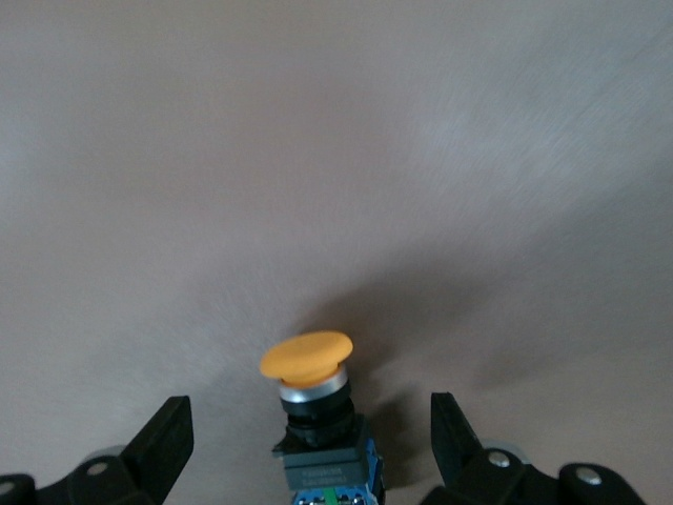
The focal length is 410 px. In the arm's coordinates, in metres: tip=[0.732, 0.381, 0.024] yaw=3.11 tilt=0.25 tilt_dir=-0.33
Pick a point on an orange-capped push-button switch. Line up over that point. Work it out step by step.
Orange-capped push-button switch: at (315, 417)
Spot straight below the gripper: (312, 402)
Offset right in the picture ≈ 0.002 m
Offset up in the picture ≈ -0.005 m
Picture right, in the arm's axes = (cos(yaw), sin(yaw)) = (cos(3.11), sin(3.11)) = (-1.000, 0.032)
Picture up, in the arm's axes = (-sin(yaw), cos(yaw)) = (-0.032, -1.000)
Move = offset right × picture right + offset up × picture up = 0.002 × (-1.000, 0.032) + (-0.005) × (-0.032, -1.000) = (-0.002, 0.005) m
Goal = tip + move = (0.732, 0.381) + (-0.002, 0.005) = (0.730, 0.386) m
Distance to move = √((-0.002)² + 0.005²) = 0.005 m
Lined up before moving (within 0.02 m)? 0.005 < 0.02, so yes
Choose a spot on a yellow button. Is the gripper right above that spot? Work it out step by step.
Yellow button: at (306, 357)
Spot straight below the gripper: (312, 402)
Offset right in the picture ≈ -0.002 m
Offset up in the picture ≈ 0.019 m
Picture right, in the arm's axes = (cos(yaw), sin(yaw)) = (cos(3.11), sin(3.11)) = (-1.000, 0.032)
Picture up, in the arm's axes = (-sin(yaw), cos(yaw)) = (-0.032, -1.000)
Move = offset right × picture right + offset up × picture up = -0.002 × (-1.000, 0.032) + 0.019 × (-0.032, -1.000) = (0.001, -0.019) m
Goal = tip + move = (0.732, 0.381) + (0.001, -0.019) = (0.733, 0.362) m
Distance to move = √(0.001² + (-0.019)²) = 0.019 m
Lined up (within 0.02 m)? 0.019 < 0.02, so yes
